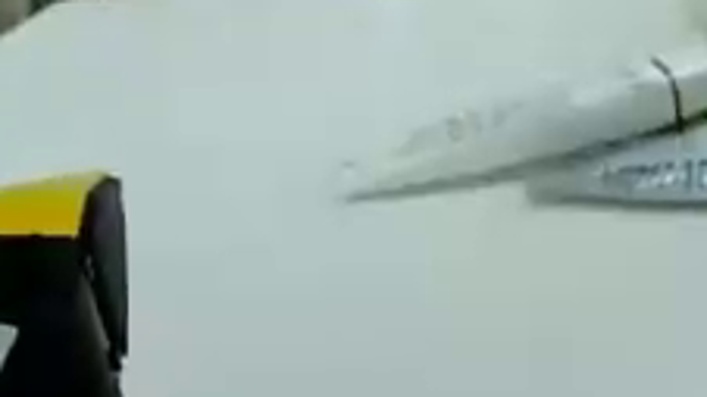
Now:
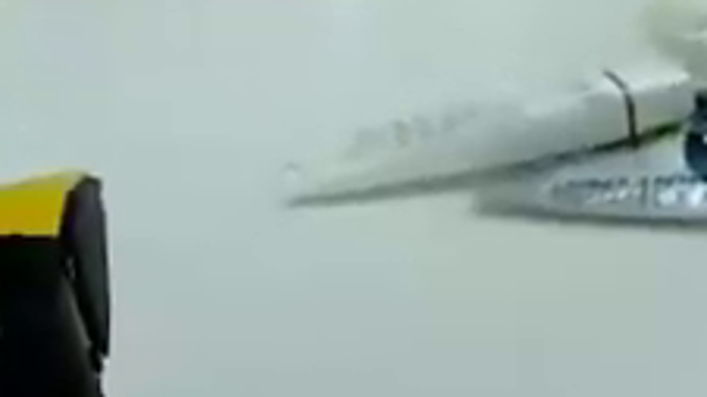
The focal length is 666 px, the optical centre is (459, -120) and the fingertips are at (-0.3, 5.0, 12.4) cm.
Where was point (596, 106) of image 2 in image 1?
[642, 93]
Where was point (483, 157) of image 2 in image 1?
[533, 148]
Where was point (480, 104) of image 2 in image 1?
[526, 95]
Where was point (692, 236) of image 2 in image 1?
out of view
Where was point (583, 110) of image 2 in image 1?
[629, 97]
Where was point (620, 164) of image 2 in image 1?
[668, 148]
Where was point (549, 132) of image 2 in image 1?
[595, 121]
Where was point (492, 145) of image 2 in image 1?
[541, 135]
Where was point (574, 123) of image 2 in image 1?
[620, 110]
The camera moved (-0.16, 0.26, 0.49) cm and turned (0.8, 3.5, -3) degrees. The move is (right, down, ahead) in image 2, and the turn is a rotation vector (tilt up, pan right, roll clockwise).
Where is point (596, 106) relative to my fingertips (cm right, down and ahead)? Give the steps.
In image 1: (642, 93)
Lens distortion: too large to triangulate
Depth by eye ≈ 27.8 cm
Right of the camera ≈ 6.1 cm
Down from the camera ≈ 10.0 cm
From the fingertips = (right, down, depth) - fingertips = (6.1, 10.0, 27.8) - (-0.3, 5.0, 12.4) = (6.4, 5.0, 15.4) cm
Would the fingertips close on that exact spot? no
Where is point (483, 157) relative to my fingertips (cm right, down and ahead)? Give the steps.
In image 1: (533, 148)
Lens distortion: too large to triangulate
Depth by eye ≈ 26.3 cm
Right of the camera ≈ 1.0 cm
Down from the camera ≈ 11.7 cm
From the fingertips = (right, down, depth) - fingertips = (1.0, 11.7, 26.3) - (-0.3, 5.0, 12.4) = (1.3, 6.7, 13.9) cm
Would the fingertips close on that exact spot? no
